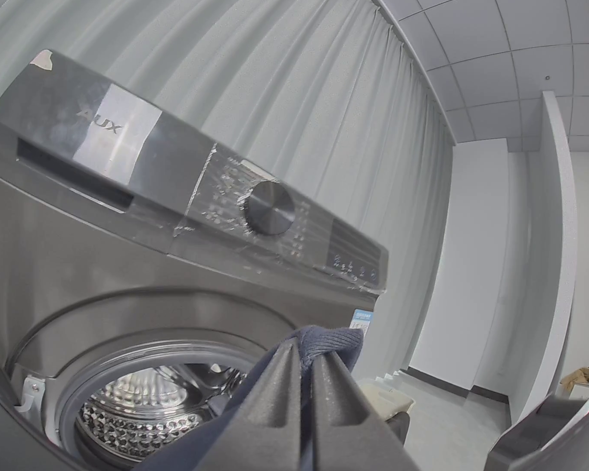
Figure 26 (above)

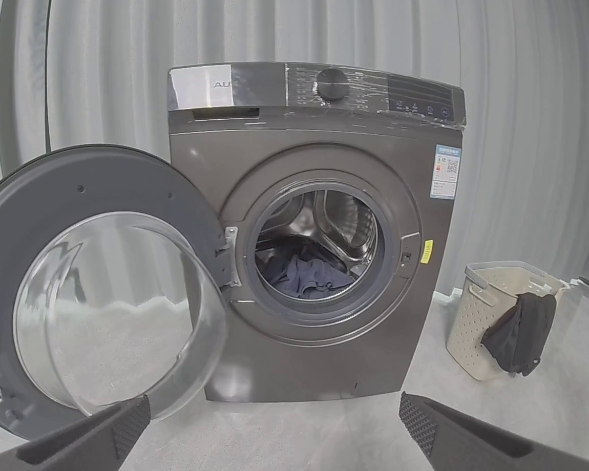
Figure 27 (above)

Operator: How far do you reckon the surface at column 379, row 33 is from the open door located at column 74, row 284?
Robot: 129.8 centimetres
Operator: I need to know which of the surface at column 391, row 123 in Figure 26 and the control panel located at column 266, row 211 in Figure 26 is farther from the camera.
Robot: the surface at column 391, row 123 in Figure 26
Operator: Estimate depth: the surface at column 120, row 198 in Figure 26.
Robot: 16.1 centimetres
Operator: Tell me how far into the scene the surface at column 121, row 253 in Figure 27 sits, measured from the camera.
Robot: 30.1 centimetres
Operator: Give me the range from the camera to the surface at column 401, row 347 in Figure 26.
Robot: 188.7 centimetres
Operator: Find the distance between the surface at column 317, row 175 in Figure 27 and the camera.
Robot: 50.8 centimetres
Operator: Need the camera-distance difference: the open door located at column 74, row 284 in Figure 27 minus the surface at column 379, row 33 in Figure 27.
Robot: -70.2 centimetres
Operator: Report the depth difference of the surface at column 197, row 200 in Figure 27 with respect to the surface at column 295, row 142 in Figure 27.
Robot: -7.4 centimetres
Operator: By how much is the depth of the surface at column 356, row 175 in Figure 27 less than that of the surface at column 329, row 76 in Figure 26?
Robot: 49.5 centimetres
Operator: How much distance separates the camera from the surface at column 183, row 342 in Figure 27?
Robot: 41.0 centimetres
